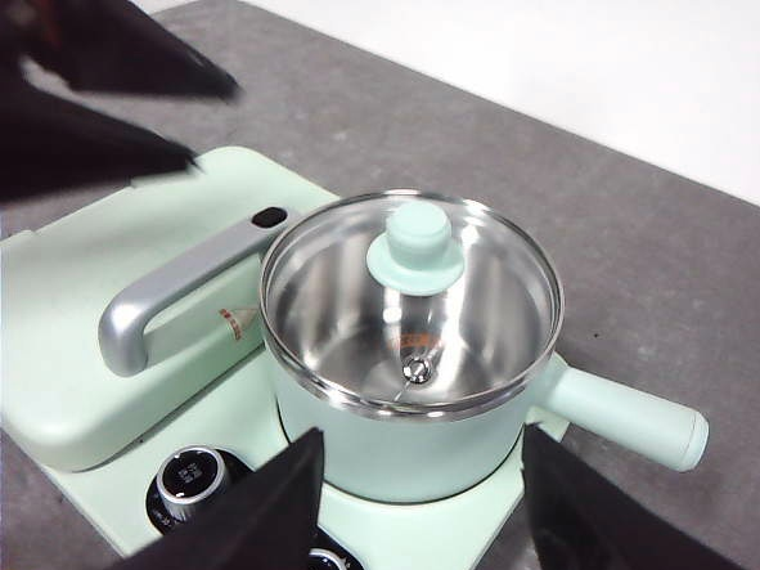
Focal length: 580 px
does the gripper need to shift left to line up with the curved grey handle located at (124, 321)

yes

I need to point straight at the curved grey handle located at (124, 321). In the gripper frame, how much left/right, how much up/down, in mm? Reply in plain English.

Shift 156 mm to the left and 45 mm down.

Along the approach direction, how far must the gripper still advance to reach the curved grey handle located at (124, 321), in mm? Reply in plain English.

Around 177 mm to go.

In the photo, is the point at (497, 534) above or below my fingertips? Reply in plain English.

In the photo, the point at (497, 534) is below the fingertips.

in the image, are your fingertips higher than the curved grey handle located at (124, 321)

No.

